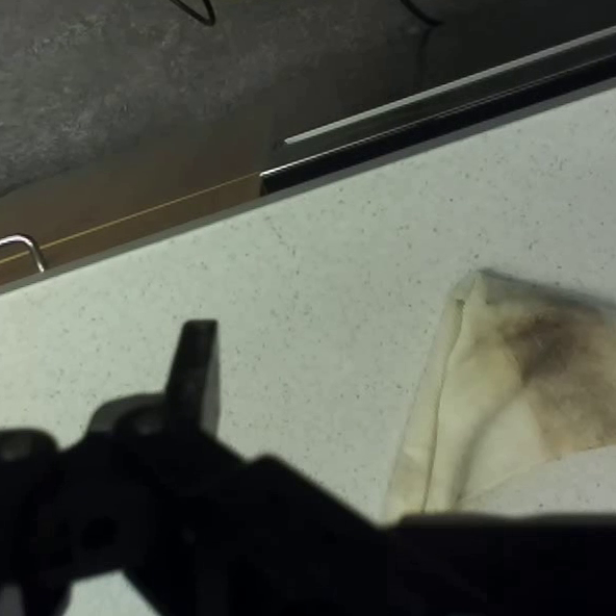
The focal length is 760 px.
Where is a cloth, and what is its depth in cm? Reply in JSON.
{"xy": [522, 384], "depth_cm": 45.3}
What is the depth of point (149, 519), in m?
0.115
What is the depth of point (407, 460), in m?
0.479
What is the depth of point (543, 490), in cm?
49.9
